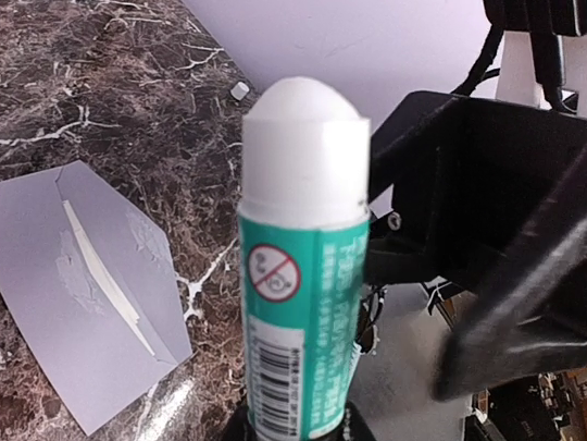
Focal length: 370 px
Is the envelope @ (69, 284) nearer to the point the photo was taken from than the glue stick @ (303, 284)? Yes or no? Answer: no
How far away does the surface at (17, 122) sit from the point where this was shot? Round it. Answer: Approximately 29 centimetres.
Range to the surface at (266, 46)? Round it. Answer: Estimated at 72 centimetres.
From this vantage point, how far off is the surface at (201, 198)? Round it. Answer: Maybe 44 centimetres.
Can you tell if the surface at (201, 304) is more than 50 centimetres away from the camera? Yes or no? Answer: no
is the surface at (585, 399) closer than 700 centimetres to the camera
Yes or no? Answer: yes
